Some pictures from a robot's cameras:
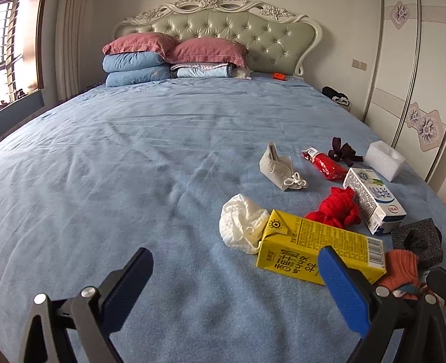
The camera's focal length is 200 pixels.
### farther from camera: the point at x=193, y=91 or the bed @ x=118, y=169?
the point at x=193, y=91

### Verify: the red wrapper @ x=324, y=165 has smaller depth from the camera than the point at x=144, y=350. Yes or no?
no

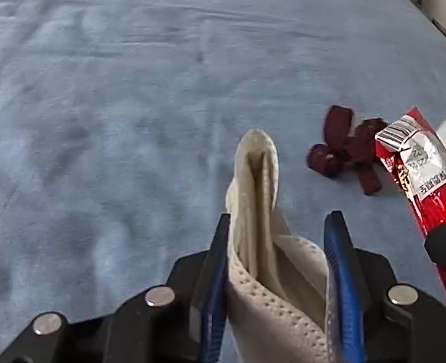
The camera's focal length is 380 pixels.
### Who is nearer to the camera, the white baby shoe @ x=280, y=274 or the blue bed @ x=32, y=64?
the white baby shoe

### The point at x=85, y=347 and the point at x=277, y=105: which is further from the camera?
the point at x=277, y=105

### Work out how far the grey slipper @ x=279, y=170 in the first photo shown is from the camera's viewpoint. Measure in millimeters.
~290 mm

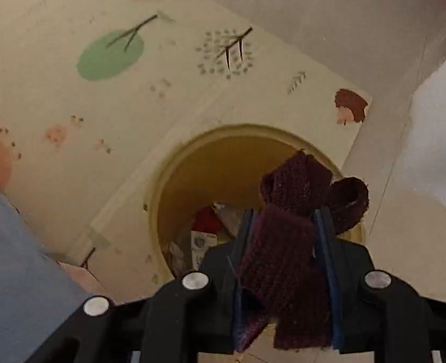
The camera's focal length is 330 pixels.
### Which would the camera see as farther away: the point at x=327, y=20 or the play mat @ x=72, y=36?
the point at x=327, y=20

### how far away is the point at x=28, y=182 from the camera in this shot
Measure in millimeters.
~630 mm

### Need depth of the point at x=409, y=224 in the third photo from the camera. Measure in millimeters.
~741 mm

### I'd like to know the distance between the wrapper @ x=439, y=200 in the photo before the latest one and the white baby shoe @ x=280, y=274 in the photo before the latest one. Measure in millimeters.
~91 mm

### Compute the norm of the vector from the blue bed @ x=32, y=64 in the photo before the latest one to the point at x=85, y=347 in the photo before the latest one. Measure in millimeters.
~292 mm

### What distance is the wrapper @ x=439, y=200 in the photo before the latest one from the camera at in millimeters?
~143 mm

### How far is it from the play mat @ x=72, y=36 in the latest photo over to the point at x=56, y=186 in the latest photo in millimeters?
~453 mm

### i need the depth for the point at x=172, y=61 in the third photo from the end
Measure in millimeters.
~1376 mm

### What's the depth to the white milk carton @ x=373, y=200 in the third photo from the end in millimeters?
~215 mm

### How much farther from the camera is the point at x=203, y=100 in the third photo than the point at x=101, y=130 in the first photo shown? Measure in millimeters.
295 mm

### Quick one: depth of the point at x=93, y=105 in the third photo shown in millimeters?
~735 mm

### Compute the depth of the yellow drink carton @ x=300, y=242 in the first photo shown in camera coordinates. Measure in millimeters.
~153 mm

